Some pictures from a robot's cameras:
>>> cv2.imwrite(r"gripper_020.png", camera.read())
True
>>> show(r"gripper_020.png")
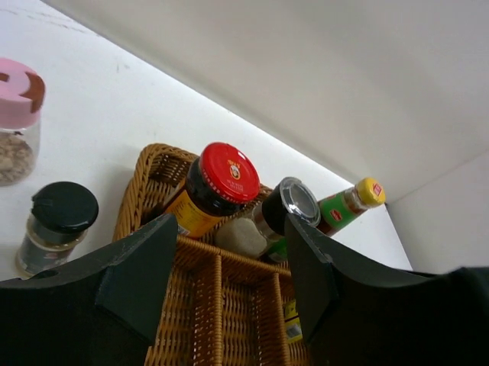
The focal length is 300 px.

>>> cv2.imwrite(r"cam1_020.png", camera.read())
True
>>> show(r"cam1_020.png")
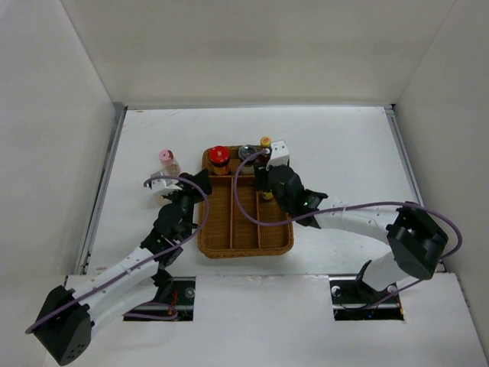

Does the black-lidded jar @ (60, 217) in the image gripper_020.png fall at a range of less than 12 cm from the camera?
No
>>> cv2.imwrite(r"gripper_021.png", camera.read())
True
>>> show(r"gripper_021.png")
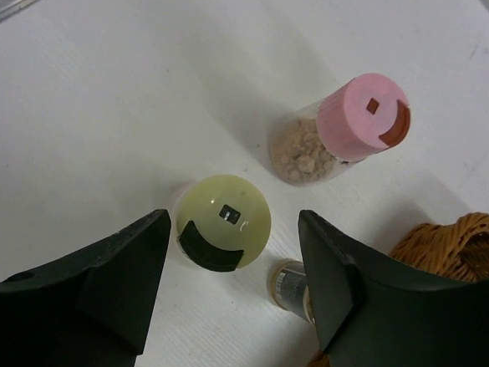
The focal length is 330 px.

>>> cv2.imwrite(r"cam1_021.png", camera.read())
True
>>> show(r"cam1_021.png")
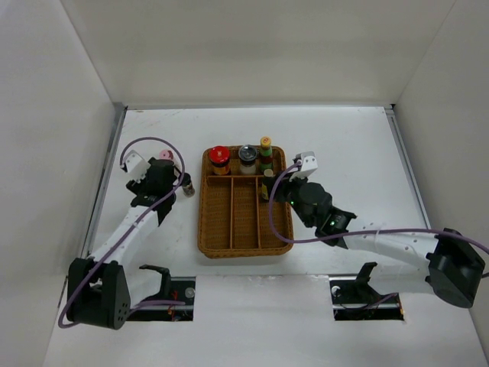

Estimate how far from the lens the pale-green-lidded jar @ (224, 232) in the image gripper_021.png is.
Looks like 15.4 cm.
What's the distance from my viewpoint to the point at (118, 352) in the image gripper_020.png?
8.3 cm, roughly.
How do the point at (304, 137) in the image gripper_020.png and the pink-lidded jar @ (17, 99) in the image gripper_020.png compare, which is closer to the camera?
Pretty sure it's the pink-lidded jar @ (17, 99) in the image gripper_020.png.
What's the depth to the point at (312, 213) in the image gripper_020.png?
It's 32.8 cm away.
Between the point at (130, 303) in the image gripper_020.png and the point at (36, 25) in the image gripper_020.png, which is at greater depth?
Farther: the point at (36, 25) in the image gripper_020.png
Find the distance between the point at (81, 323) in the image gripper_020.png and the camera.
That's 6.4 cm.
